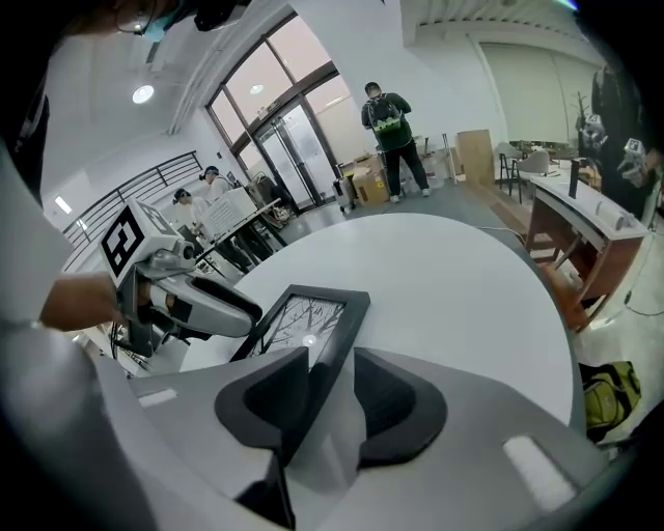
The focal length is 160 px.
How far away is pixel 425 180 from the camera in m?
1.78

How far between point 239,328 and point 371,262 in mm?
177

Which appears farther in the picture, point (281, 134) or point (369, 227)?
point (281, 134)

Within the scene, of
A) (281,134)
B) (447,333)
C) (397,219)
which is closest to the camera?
(447,333)

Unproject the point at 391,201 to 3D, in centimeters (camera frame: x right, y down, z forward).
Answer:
(92.6, -100.7, 219.2)

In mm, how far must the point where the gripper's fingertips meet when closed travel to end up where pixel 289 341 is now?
57

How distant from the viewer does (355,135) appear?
8.360ft

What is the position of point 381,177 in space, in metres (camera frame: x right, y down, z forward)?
(0.761, -1.359, 2.112)

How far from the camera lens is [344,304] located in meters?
0.15

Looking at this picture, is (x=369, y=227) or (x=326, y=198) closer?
(x=369, y=227)

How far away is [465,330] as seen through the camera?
9.4 cm

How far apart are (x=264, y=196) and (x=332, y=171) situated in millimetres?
1770

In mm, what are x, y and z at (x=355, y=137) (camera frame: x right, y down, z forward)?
(488, -2608, 2573)

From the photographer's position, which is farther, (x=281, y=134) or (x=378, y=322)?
(x=281, y=134)

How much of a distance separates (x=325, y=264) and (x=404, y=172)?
260.2cm

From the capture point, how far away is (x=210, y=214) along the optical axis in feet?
3.67

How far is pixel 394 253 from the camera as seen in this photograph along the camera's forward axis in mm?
205

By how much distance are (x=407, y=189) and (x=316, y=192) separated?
2226 mm

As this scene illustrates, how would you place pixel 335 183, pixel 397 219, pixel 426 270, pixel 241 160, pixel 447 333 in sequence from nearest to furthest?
1. pixel 447 333
2. pixel 426 270
3. pixel 397 219
4. pixel 335 183
5. pixel 241 160

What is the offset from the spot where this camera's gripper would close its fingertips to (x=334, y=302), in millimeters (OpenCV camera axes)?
(11, -18, 49)

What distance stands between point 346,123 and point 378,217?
349.0 centimetres

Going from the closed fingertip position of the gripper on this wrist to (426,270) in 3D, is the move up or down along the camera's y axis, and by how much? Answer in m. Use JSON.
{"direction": "up", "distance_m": 0.050}

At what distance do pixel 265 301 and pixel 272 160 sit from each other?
173.78 inches

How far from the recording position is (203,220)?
1.15 metres

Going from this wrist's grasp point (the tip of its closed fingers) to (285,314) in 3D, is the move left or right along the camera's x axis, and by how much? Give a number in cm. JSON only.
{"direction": "left", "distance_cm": 4.4}

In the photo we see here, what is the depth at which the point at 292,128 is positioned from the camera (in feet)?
9.00

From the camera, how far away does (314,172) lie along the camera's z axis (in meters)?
3.35
